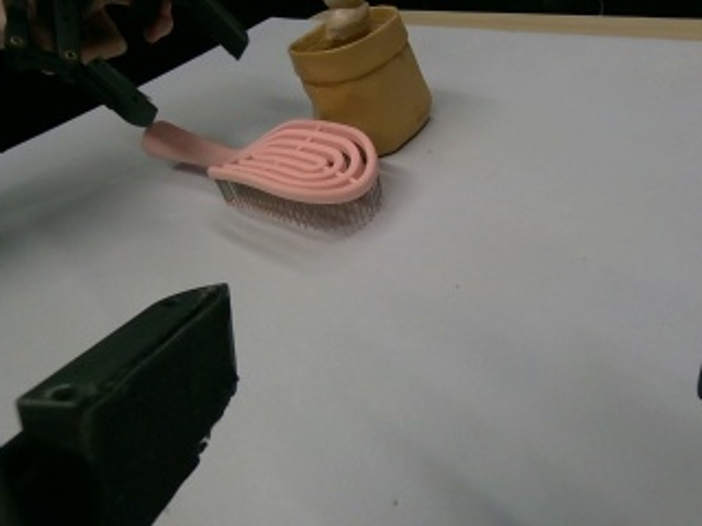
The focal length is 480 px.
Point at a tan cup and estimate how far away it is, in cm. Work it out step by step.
Position in the image: (365, 88)
Opposite edges: (349, 45), (388, 152)
Apparent span = √((388 − 349)² + (152 − 45)²) = 114 px
True span ≈ 7.2 cm
Distance = focal length × true span ÷ apparent span = 480 × 7.2 ÷ 114 = 30.3 cm
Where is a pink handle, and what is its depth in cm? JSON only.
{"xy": [172, 143], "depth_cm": 35.2}
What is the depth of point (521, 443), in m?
0.17
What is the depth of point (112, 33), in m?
0.29
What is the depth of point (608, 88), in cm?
33.0
